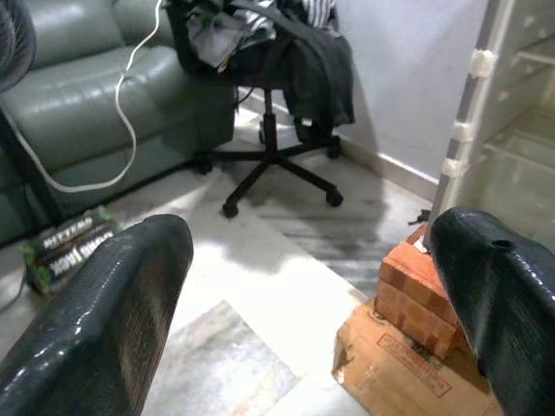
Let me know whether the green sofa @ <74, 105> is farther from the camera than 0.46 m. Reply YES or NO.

YES

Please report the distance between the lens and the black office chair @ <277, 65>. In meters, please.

Estimated at 0.967 m.

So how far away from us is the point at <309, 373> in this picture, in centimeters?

Depth: 85.8 cm.

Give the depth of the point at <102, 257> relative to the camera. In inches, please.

It's about 2.8 in away.

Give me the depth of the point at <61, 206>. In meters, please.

Around 1.122 m.

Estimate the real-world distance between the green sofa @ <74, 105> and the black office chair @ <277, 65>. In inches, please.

~20.9 in

